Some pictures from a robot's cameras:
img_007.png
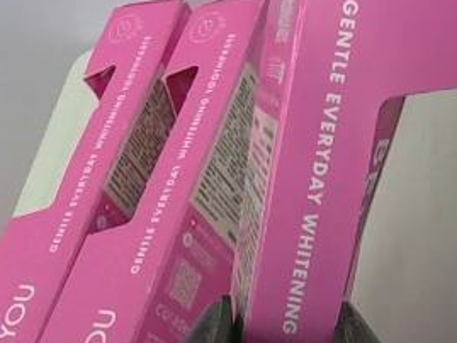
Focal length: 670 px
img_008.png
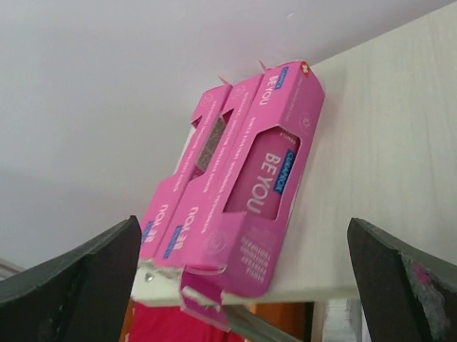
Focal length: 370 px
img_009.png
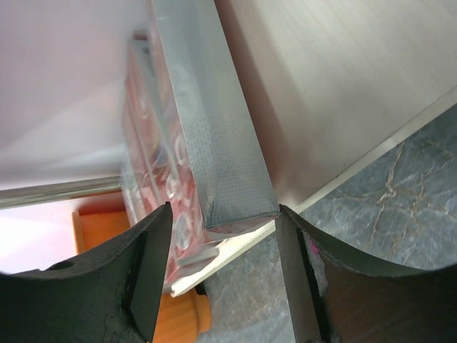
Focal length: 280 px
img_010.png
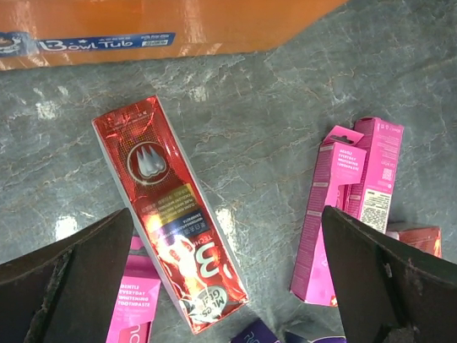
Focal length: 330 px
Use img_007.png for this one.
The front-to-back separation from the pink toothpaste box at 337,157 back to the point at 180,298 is 2.5 inches.
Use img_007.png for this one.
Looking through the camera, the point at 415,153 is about 8.2 inches away.
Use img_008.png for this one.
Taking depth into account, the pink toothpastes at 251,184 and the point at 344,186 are 2.2 inches apart.
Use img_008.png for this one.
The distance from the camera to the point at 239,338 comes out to 19.4 inches.
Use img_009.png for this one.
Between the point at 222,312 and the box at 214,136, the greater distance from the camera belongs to the point at 222,312.
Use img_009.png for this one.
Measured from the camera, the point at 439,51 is 3.6 inches away.
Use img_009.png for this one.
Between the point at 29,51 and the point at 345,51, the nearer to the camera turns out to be the point at 345,51.
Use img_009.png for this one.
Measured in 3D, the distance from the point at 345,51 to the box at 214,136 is 2.8 inches.
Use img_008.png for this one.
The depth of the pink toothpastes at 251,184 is 8.8 inches.
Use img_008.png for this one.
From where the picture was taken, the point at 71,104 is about 16.4 inches away.
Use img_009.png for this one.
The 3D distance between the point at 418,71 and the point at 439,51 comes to 0.3 inches.
